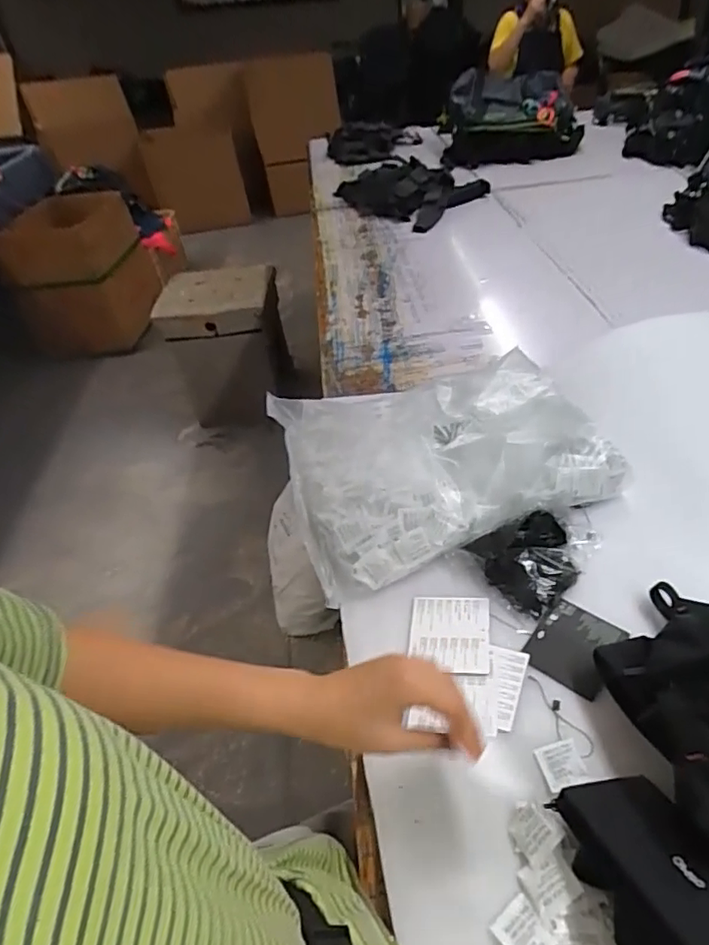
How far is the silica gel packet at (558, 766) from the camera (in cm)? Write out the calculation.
Opposite edges: (553, 742), (572, 785)
Real span ≈ 4.5 cm
Span in pixels = √((572 − 553)² + (785 − 742)²) = 47 px
Focal length ≈ 570 px
Distance = focal length × real span / span in pixels = 570 × 4.5 / 47 = 54.6 cm
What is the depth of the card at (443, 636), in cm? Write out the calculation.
Opposite edges: (408, 636), (489, 636)
Real span ≈ 9.2 cm
Span in pixels = 489 − 408 = 81 px
Distance = focal length × real span / span in pixels = 570 × 9.2 / 81 = 64.7 cm
